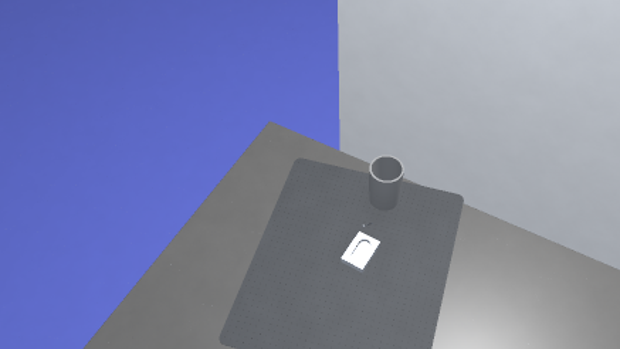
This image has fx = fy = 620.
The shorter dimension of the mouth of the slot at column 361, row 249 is 2.2 cm.
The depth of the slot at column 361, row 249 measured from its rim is 0.9 cm.
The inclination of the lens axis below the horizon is 53 deg.
